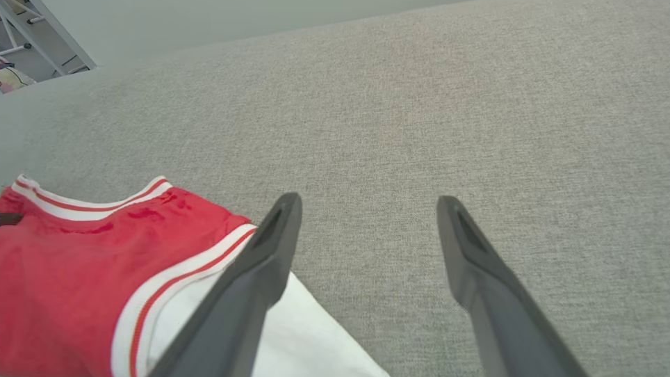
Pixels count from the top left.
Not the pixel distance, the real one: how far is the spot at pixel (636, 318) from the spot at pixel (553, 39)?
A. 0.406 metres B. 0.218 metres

B.

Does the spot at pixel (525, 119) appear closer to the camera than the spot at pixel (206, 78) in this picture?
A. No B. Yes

B.

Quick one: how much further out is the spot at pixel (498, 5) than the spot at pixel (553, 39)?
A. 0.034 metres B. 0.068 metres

B.

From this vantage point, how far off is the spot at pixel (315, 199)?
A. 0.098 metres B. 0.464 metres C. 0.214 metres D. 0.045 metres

C.

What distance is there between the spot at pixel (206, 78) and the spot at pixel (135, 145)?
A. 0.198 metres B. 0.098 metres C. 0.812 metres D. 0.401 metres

B.

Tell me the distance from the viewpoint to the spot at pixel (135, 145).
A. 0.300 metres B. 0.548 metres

A.

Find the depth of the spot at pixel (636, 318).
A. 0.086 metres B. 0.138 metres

B.

